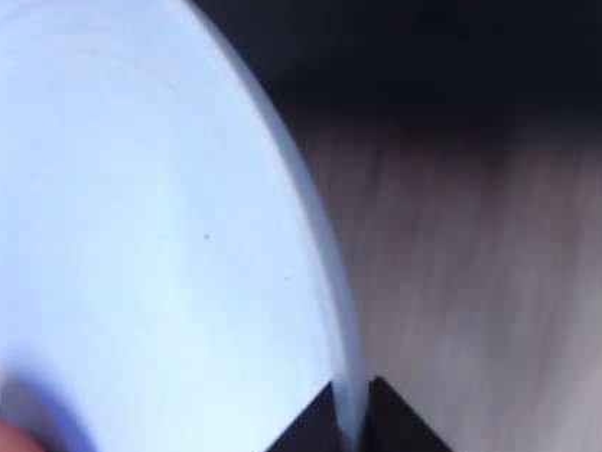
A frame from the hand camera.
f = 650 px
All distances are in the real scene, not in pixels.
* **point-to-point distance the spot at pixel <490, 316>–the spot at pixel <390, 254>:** 0.034 m
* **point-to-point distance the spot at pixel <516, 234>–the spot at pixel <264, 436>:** 0.080 m
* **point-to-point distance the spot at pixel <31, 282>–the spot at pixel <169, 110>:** 0.081 m
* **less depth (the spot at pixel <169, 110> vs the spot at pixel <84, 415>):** The spot at pixel <169, 110>
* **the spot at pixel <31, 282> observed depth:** 0.193 m
